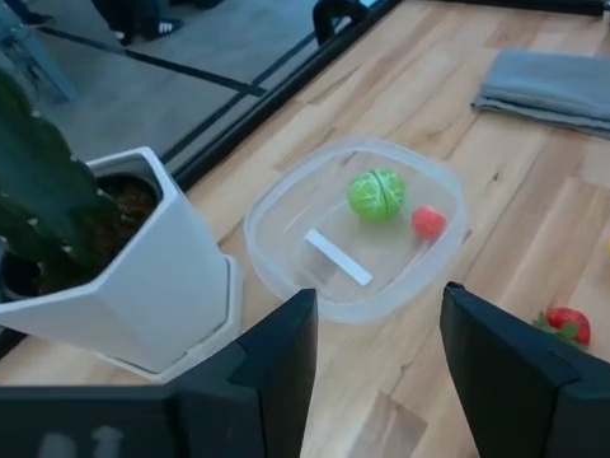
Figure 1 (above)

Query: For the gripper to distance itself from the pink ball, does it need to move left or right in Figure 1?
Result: left
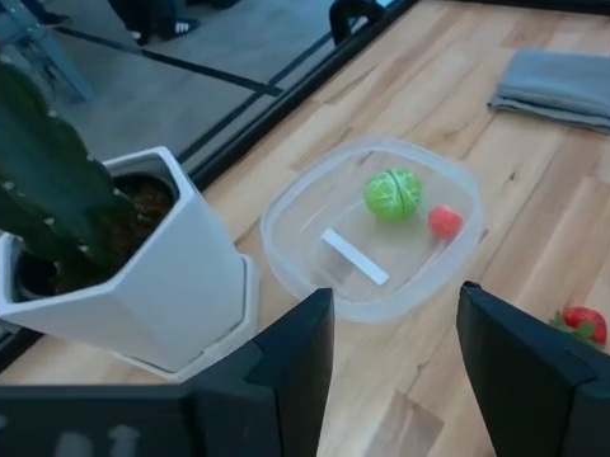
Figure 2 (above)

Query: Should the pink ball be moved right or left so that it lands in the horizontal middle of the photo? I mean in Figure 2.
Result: left
